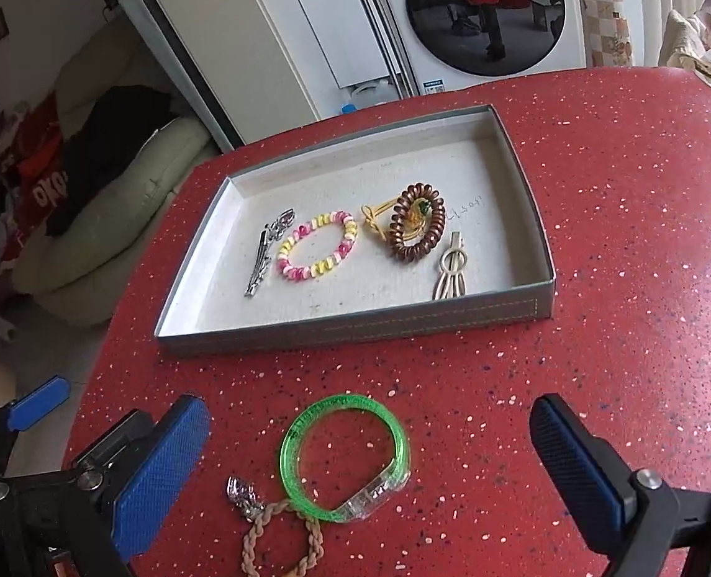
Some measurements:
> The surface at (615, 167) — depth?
That's 26 centimeters.
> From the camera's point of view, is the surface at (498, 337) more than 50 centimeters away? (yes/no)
no
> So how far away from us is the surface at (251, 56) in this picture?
It's roughly 86 centimeters from the lens.
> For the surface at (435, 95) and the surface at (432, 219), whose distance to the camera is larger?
Probably the surface at (435, 95).
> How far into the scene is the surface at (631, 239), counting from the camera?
About 21 centimeters.
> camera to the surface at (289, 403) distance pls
That's 24 centimeters.
